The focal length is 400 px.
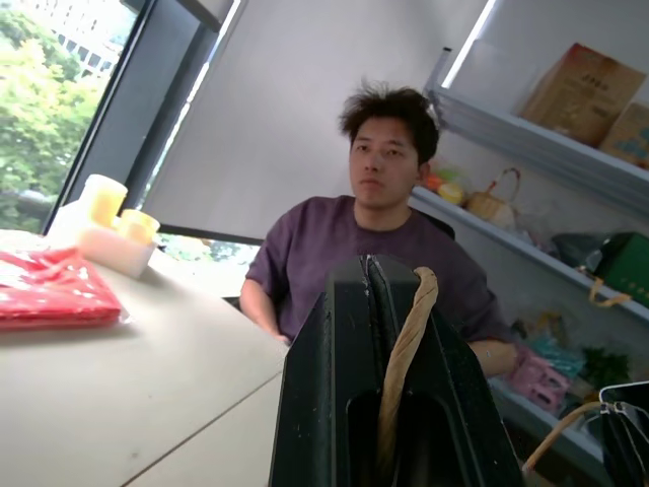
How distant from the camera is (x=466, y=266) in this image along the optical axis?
2.912 feet

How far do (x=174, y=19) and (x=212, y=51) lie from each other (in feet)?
0.384

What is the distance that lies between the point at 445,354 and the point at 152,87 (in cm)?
105.2

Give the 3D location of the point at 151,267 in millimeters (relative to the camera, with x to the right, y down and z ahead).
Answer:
(-306, 41, 706)

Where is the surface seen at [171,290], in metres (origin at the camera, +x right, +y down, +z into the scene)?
(-0.256, 0.078, 0.670)

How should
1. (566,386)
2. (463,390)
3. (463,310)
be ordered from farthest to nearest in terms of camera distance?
(566,386) > (463,310) > (463,390)

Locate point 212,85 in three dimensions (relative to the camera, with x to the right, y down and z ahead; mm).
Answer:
(-278, -396, 992)

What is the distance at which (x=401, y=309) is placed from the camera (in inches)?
2.75

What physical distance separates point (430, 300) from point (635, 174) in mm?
1554

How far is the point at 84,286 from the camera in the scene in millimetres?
494

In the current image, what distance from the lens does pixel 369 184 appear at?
2.781 feet

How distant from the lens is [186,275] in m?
0.752

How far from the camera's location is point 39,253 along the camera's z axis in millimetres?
506

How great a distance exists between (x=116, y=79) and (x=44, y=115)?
0.751 feet

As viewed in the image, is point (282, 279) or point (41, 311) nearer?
point (41, 311)

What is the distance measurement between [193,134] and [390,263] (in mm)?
1031

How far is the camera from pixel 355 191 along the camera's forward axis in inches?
34.50

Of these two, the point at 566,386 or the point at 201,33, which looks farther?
the point at 566,386

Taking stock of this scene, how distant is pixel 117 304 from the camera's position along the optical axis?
19.72 inches

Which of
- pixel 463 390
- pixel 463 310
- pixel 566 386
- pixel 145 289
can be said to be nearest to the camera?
pixel 463 390

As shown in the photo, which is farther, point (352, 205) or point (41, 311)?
point (352, 205)

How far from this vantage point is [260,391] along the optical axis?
0.539 metres

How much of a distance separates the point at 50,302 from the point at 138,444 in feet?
0.624
